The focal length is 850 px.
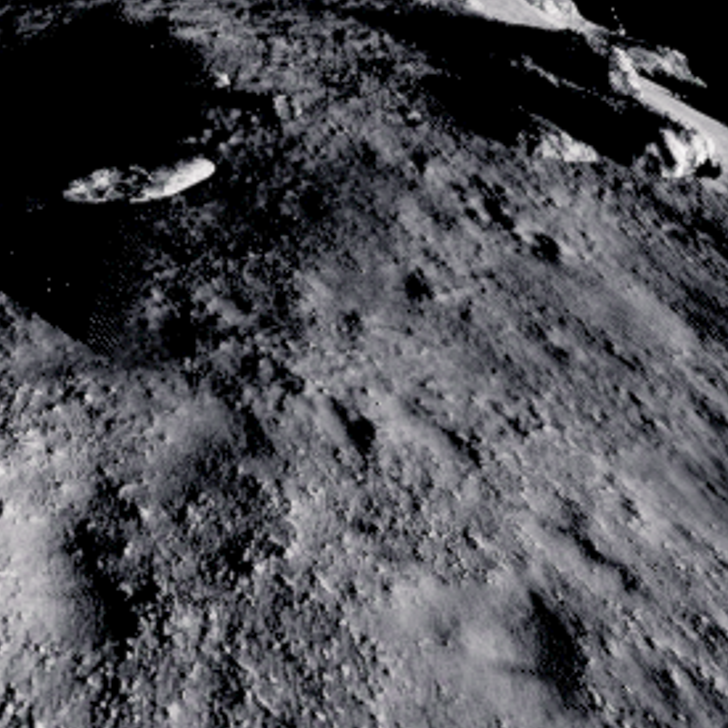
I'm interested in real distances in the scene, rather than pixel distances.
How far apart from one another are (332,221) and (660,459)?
5626 millimetres

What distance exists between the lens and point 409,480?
7523mm

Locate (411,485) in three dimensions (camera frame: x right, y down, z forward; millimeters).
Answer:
(326, 981, 7466)

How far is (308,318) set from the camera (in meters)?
9.73

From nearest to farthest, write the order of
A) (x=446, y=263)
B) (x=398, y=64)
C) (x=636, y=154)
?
(x=446, y=263)
(x=636, y=154)
(x=398, y=64)

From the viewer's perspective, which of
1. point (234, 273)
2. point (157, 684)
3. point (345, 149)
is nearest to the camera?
point (157, 684)

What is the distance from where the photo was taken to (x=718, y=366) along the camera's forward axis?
42.0ft

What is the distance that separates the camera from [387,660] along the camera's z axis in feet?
18.5

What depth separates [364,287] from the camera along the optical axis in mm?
11161

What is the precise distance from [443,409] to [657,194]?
13.7 m

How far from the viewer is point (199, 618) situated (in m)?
5.33

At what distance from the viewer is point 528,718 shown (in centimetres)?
567

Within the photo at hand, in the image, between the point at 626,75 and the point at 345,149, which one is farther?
the point at 626,75

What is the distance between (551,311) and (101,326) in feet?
22.5

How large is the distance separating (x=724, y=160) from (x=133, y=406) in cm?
2361

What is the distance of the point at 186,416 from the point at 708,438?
6.28 meters

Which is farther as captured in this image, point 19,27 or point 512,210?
point 19,27

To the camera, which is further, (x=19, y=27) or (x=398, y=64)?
(x=398, y=64)

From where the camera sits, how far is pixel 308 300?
10229mm

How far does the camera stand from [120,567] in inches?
213

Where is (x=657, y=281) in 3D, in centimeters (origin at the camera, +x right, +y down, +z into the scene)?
(471, -148, 1549)

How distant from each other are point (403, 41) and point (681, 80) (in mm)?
34561

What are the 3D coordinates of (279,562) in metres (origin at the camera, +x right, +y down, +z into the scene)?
(-0.63, 1.34, 5.99)
